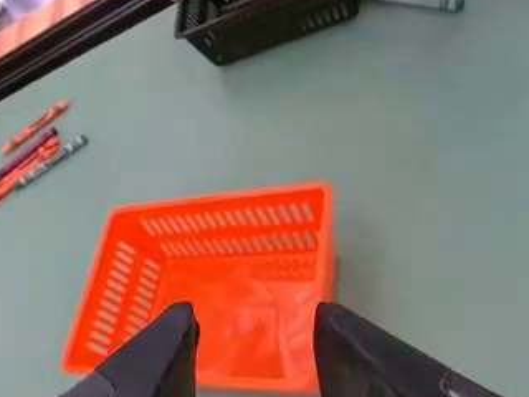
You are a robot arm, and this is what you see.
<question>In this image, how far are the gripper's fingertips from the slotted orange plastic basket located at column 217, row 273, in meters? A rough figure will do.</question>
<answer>0.25 meters</answer>
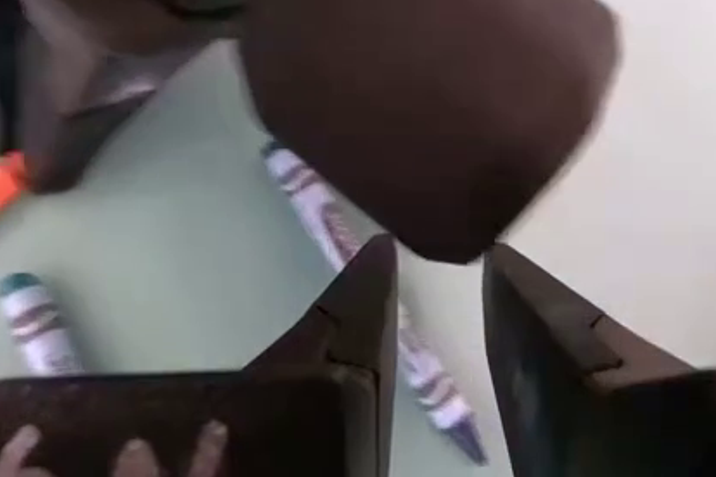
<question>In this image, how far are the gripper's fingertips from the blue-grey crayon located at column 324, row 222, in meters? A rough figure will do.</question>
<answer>0.04 meters</answer>
